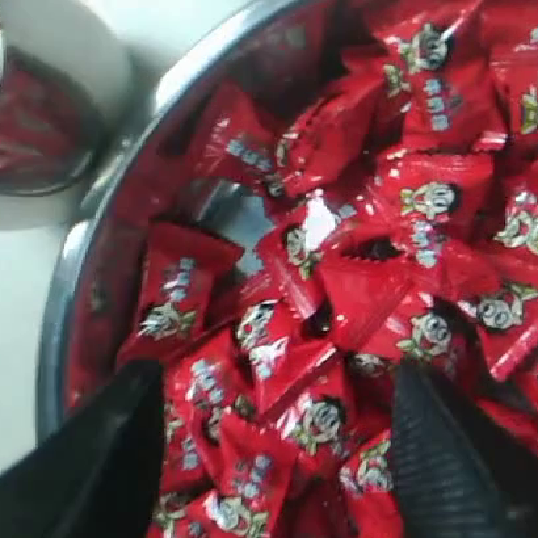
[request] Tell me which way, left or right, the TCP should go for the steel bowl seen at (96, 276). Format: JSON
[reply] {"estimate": "left"}
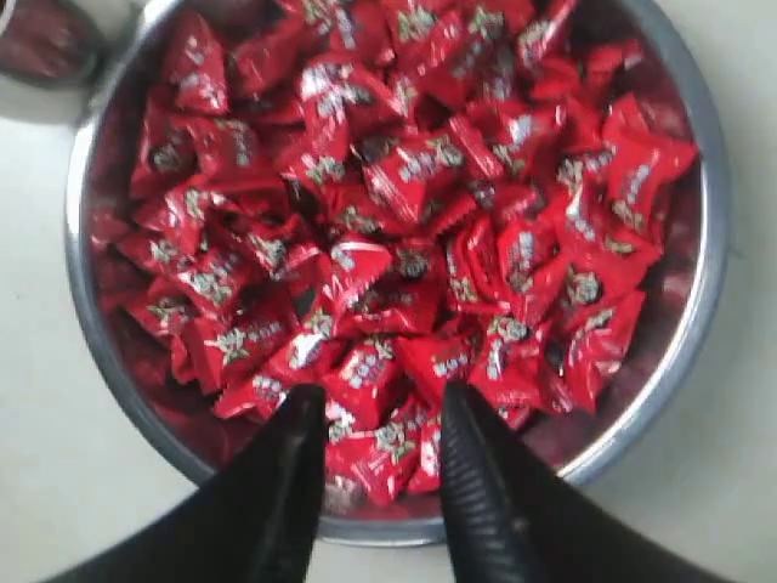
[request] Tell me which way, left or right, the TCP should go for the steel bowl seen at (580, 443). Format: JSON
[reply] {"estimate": "right"}
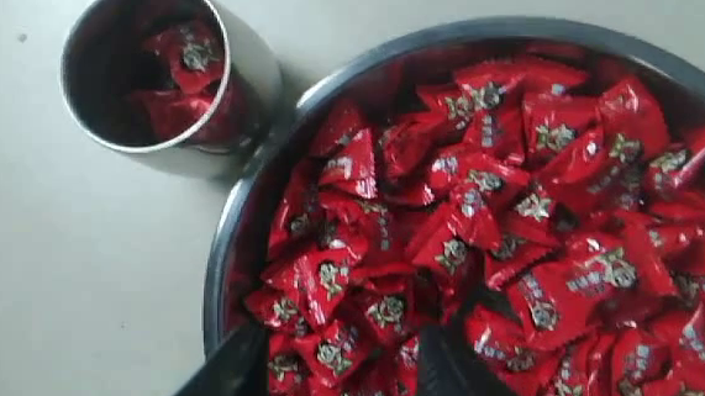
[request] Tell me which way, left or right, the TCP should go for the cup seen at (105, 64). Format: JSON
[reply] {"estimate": "left"}
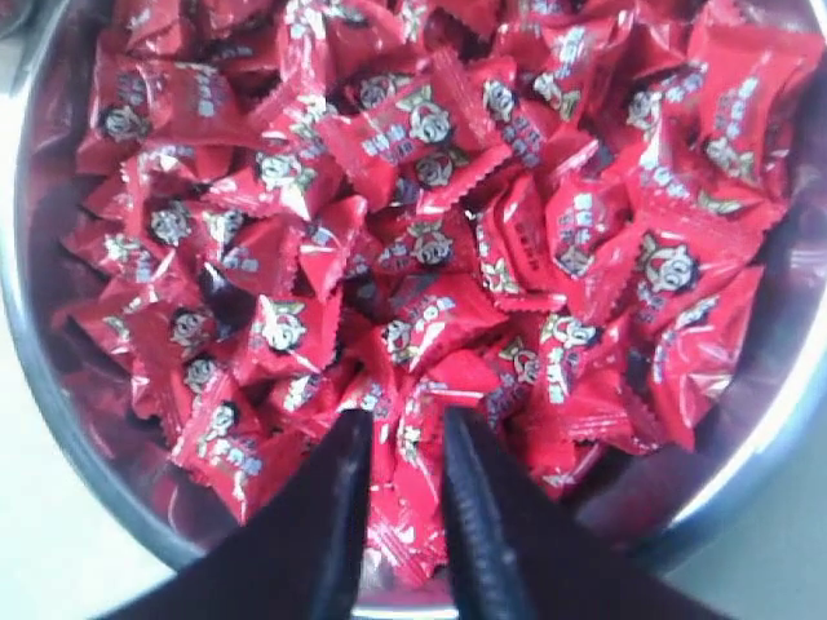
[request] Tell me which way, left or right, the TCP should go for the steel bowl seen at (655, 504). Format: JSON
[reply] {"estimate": "right"}
